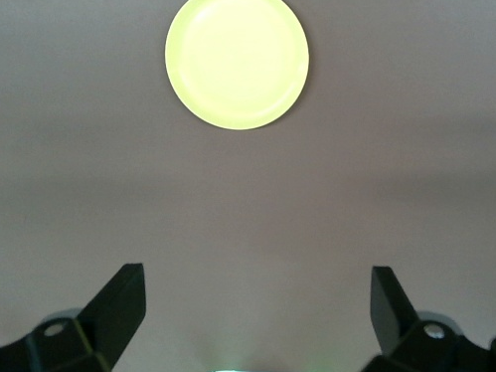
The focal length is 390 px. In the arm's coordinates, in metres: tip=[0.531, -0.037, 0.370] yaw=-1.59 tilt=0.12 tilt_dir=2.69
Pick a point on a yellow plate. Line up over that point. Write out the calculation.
Yellow plate: at (238, 55)
Going straight down, the gripper lands at: (290, 118)
Offset right in the image ~ -0.068 m
Offset up in the image ~ 0.086 m
Image right, in the arm's axes = (cos(yaw), sin(yaw)) = (cos(-1.59), sin(-1.59)) = (-0.019, -1.000)
Image up, in the arm's axes = (-sin(yaw), cos(yaw)) = (1.000, -0.019)
Move = offset right * image right + offset up * image up = -0.068 * (-0.019, -1.000) + 0.086 * (1.000, -0.019) = (0.087, 0.066) m
New position = tip + move = (0.531, -0.037) + (0.087, 0.066) = (0.618, 0.029) m
Distance to move = sqrt(0.087**2 + 0.066**2) = 0.109 m
Lined up before moving (within 0.02 m)? 0.109 >= 0.02, so no
